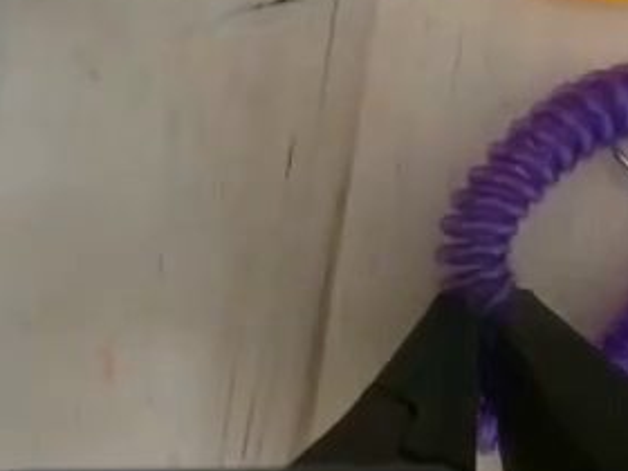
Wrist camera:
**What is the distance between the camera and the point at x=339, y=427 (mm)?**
67

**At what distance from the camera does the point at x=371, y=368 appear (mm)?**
101

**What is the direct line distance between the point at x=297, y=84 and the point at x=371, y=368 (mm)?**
40

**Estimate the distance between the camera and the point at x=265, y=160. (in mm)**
95

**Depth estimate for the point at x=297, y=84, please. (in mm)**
93

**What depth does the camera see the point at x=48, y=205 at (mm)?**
95

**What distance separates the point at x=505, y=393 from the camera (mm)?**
87

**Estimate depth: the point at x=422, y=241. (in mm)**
98

